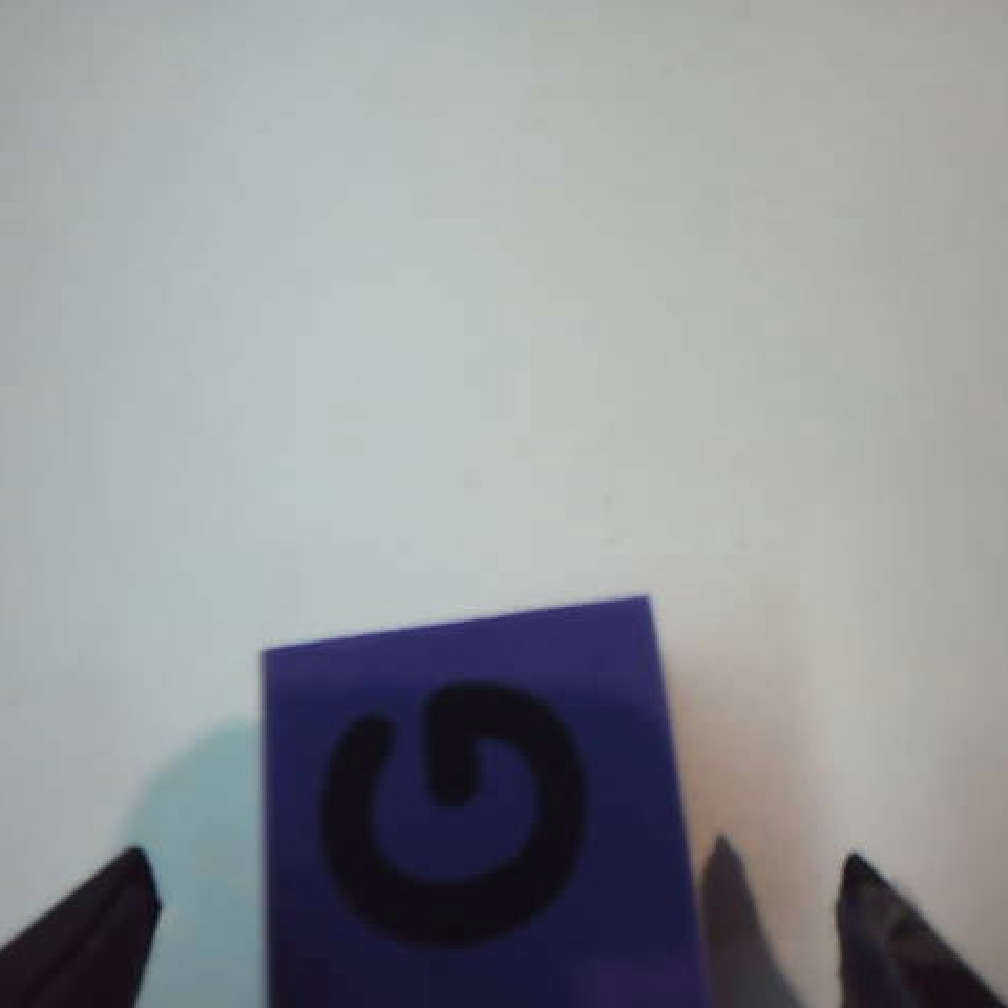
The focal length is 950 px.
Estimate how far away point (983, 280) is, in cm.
18.7
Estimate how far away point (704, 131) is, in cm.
20.0
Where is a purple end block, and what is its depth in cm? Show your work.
Location: (477, 838)
Opposite edges: (267, 814), (678, 802)
Span in pixels = √((678 - 267)² + (814 - 802)²) = 411 px
Physical span ≈ 4.9 cm
Depth = focal length × physical span / span in pixels = 950 × 4.9 / 411 = 11.3 cm
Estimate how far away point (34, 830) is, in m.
0.164
